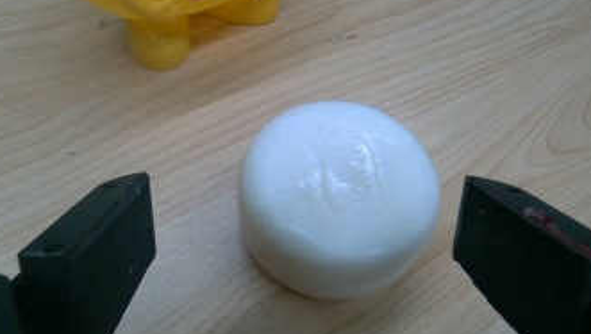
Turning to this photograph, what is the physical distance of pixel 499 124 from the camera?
0.193 metres

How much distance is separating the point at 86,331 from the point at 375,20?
0.218m

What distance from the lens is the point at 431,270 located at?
0.481ft

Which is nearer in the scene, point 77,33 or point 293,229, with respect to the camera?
point 293,229

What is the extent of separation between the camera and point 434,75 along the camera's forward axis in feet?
0.682

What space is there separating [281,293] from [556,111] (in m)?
0.167

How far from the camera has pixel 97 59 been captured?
0.623 feet

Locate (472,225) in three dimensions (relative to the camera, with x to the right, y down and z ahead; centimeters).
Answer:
(4.1, 1.4, 9.3)

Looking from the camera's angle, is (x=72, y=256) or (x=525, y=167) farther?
(x=525, y=167)

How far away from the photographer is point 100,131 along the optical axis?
166 millimetres

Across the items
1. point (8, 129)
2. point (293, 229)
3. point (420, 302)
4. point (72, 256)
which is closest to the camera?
point (72, 256)

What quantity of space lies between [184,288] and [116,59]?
0.125 meters

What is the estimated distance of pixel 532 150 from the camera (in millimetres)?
185

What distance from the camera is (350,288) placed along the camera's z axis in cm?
11.8

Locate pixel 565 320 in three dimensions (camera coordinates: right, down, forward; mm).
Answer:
(47, 27, 70)

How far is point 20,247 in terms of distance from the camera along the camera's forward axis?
0.133m

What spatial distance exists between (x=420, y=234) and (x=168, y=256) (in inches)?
3.41
